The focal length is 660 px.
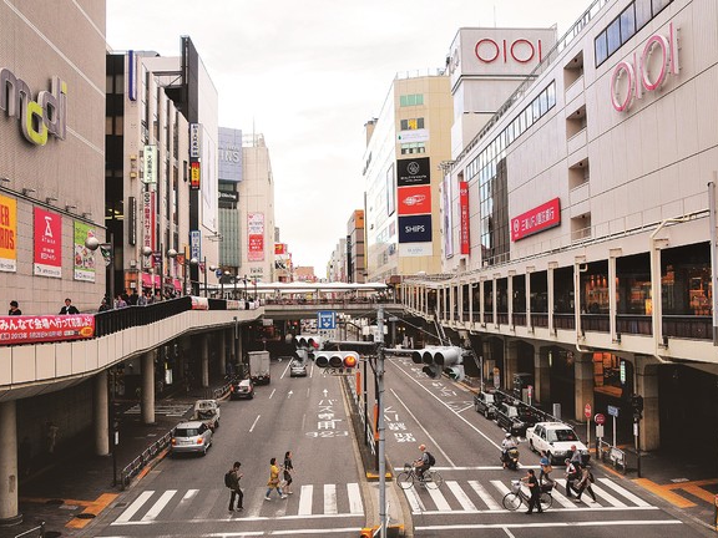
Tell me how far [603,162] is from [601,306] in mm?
9987

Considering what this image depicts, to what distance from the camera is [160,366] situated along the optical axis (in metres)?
63.5

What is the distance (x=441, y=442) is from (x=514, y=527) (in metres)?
14.4

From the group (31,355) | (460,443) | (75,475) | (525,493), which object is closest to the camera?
(31,355)

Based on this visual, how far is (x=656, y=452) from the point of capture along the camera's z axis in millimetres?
33263

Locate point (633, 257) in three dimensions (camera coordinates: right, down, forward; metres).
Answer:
(15.46, -0.67, 37.40)

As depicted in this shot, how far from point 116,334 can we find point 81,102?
18.7m

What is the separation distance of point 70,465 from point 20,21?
21.4 m

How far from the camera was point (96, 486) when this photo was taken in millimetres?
27948

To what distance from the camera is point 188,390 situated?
2432 inches

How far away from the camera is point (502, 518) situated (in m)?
23.5

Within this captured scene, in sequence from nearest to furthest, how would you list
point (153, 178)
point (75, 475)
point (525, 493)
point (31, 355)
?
point (31, 355) < point (525, 493) < point (75, 475) < point (153, 178)

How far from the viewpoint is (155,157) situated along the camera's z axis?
64.5 meters

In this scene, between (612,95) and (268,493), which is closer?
(268,493)

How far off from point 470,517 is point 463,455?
33.7ft

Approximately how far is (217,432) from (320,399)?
14.9 metres

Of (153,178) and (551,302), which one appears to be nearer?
(551,302)

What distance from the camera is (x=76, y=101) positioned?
3878 cm

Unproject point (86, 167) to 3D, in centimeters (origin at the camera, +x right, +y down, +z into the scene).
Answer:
(-1667, -622, 4022)

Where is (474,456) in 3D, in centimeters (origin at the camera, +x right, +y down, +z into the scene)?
(582, 948, 3346)

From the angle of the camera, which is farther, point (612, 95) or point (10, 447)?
point (612, 95)

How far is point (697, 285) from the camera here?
32.0m

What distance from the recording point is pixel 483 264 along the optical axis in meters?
72.9
